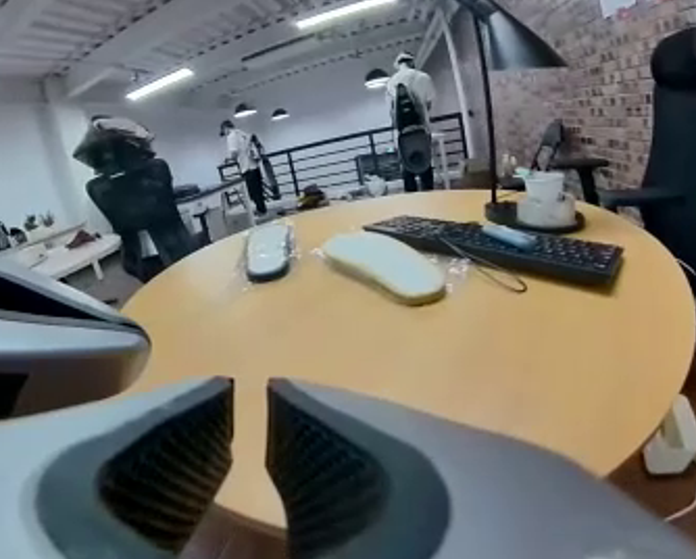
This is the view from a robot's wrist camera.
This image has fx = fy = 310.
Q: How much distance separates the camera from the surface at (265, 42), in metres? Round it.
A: 3.87 metres
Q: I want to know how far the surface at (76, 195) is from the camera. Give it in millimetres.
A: 3189 millimetres
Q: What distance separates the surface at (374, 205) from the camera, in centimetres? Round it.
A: 100 centimetres
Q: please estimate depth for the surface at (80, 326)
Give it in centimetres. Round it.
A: 9 centimetres
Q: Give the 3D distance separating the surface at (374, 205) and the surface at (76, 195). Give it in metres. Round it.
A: 4.49 metres
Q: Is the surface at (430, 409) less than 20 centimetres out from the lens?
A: No
